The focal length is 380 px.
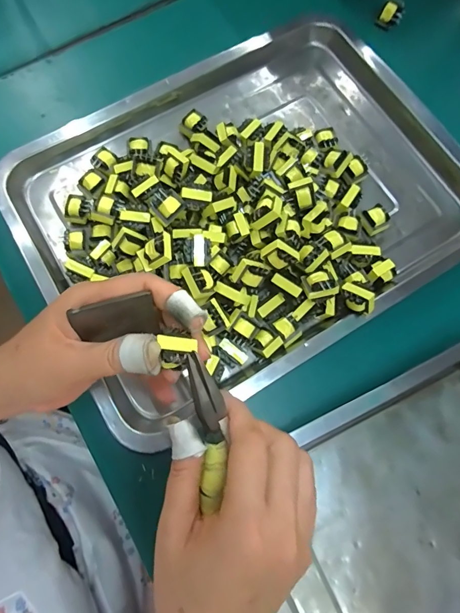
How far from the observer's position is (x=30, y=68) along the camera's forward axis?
14.92 inches

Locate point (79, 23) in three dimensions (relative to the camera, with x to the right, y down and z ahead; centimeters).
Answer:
(-16.7, -31.4, 39.2)

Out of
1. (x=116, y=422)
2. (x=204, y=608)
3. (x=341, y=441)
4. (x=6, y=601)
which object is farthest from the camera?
(x=341, y=441)

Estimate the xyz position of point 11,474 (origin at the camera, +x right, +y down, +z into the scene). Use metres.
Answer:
(-0.159, 0.121, 0.269)

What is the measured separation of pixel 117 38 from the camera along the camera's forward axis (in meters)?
0.405

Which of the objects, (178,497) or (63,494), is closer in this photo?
(178,497)

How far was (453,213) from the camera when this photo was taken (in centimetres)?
36.8

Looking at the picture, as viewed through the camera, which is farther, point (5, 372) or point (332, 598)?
point (332, 598)

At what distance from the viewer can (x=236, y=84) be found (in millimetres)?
387

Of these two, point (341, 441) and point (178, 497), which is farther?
point (341, 441)

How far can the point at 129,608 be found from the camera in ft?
1.098

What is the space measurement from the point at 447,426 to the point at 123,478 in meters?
0.262

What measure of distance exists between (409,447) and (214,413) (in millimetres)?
193

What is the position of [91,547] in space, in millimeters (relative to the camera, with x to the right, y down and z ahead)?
(-117, 200, 321)

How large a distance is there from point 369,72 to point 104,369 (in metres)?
0.397

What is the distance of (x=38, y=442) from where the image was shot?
1.190ft

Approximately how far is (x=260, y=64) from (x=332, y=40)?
0.078 m

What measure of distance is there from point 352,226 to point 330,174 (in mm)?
53

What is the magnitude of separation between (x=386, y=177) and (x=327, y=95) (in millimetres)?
107

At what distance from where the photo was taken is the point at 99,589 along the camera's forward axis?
321 millimetres

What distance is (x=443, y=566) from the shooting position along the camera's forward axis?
0.303 m

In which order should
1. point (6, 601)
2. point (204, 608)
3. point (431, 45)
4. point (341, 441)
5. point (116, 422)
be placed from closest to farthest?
point (204, 608), point (6, 601), point (116, 422), point (341, 441), point (431, 45)

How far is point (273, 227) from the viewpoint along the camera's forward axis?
0.299m
